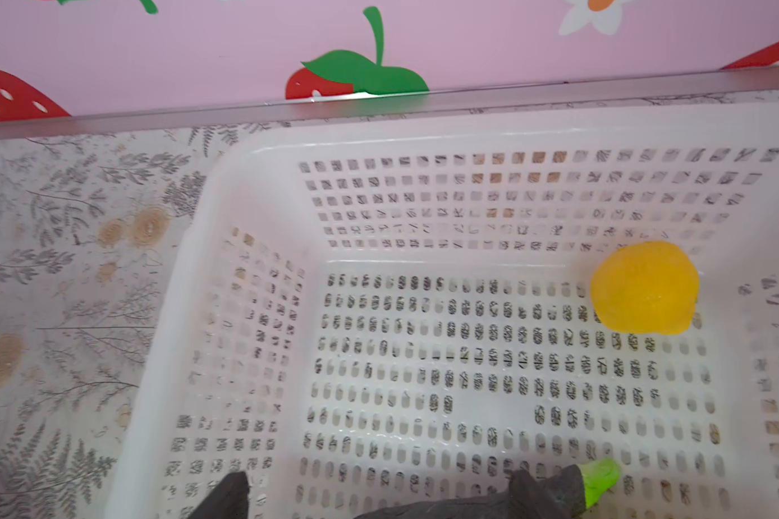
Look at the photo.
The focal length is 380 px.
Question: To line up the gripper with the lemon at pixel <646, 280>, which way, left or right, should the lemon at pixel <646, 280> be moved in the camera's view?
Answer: left

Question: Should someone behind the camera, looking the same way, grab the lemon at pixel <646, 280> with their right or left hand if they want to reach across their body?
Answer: left

